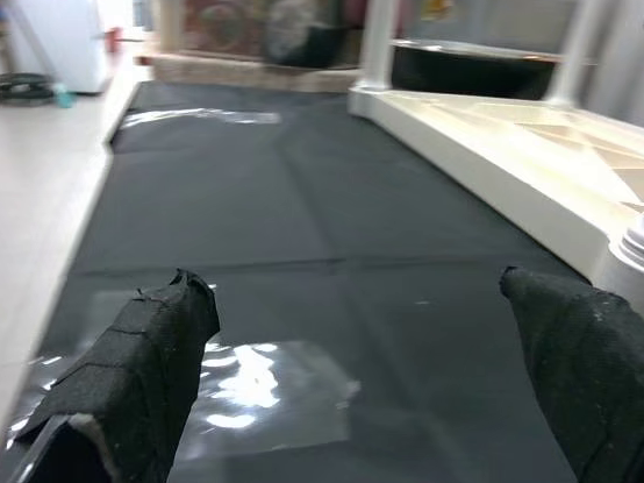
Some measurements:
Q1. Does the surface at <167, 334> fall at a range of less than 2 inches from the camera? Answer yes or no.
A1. No.

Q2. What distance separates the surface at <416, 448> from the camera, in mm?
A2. 174 millimetres.

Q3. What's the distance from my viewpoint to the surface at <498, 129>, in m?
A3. 0.566 metres.

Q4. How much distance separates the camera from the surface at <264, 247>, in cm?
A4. 30.2 centimetres.

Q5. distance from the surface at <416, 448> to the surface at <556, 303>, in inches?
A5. 4.3 inches.

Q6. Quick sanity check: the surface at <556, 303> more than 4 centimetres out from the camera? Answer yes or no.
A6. Yes.

